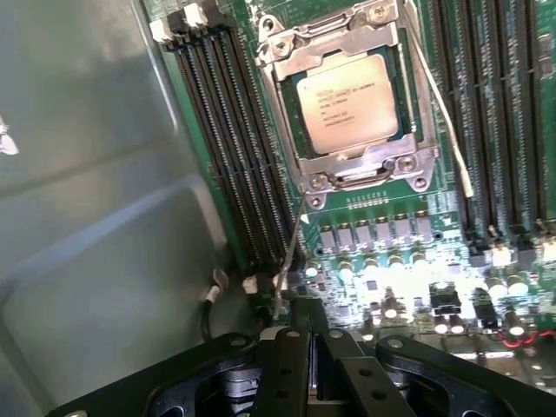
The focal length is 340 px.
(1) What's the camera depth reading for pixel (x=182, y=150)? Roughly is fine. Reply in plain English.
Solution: 19cm or so.
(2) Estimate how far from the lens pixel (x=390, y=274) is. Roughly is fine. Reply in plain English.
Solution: Depth: 20cm.
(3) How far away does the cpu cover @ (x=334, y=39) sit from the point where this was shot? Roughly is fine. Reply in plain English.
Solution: That's 15cm.
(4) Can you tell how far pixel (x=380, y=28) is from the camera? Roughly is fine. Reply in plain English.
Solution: 15cm.
